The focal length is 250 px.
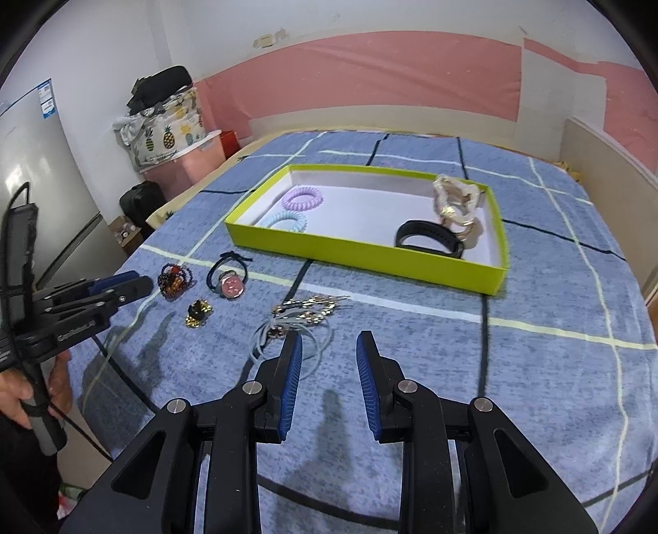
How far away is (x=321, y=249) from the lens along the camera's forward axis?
0.731ft

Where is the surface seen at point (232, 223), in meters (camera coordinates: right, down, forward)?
(-0.100, -0.055, 0.248)

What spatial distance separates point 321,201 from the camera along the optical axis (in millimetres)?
308

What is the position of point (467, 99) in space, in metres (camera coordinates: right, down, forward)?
(0.732, -0.923, 0.932)

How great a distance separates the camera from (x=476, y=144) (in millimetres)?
405

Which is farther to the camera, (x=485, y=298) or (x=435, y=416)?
(x=485, y=298)

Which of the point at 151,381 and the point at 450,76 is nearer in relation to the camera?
the point at 151,381

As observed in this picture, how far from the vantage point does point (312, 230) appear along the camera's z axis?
27.2 cm

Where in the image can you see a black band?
(427, 238)

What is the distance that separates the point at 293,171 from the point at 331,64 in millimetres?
1278

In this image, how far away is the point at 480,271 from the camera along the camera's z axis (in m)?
0.17

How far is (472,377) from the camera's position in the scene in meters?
0.14

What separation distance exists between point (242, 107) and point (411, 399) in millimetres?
1978

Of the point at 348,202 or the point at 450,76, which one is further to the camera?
the point at 450,76

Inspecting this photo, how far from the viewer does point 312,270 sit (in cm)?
22.9

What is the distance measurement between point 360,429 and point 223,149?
1.76 metres

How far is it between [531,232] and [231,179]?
0.49 metres

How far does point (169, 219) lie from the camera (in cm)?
36.3
